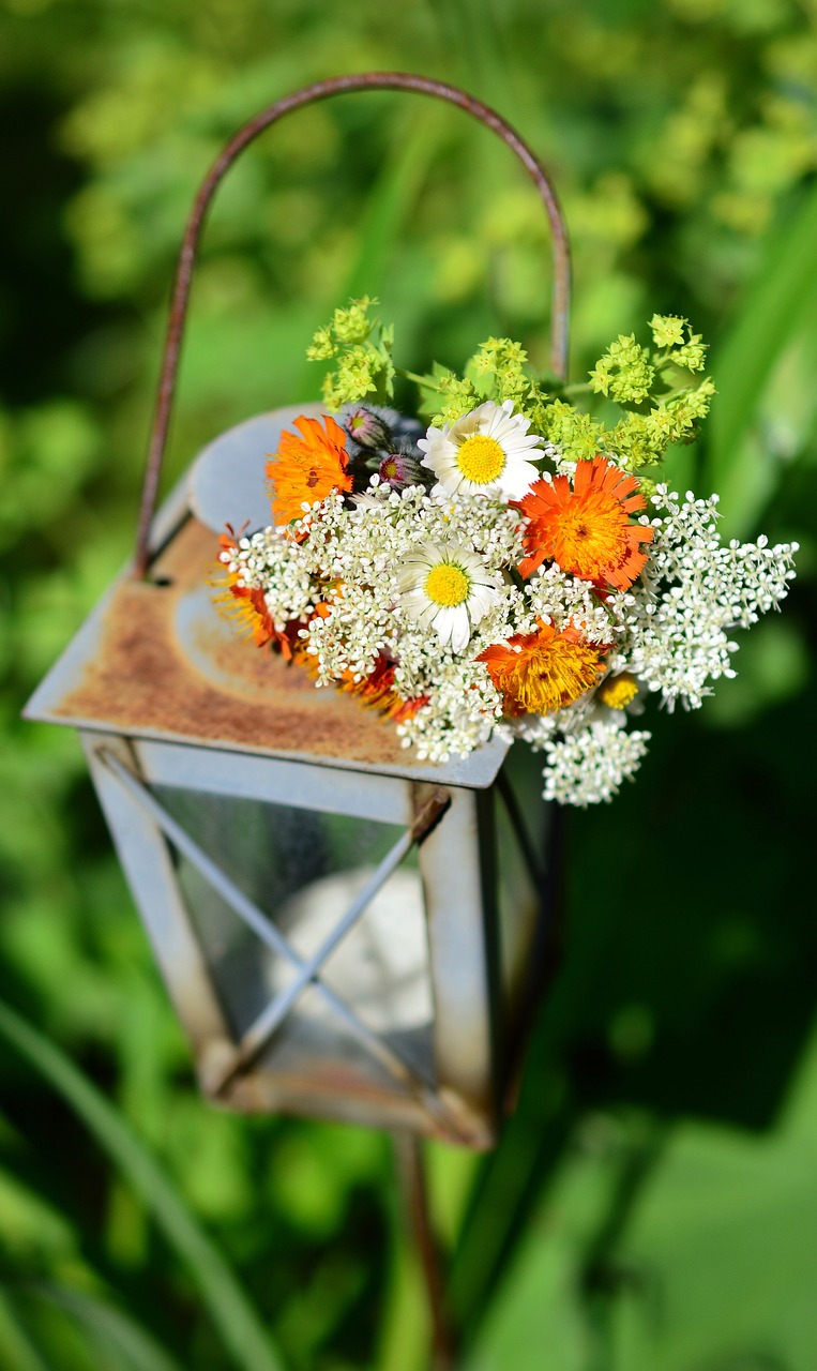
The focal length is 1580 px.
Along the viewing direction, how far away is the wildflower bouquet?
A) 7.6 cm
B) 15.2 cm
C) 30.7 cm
C
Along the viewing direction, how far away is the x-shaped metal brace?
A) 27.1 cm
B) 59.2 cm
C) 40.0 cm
C
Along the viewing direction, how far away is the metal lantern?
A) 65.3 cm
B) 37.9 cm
B
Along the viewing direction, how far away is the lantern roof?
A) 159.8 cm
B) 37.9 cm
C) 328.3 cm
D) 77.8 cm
B
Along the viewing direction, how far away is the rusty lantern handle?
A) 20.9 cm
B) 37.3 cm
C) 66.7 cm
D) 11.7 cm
B
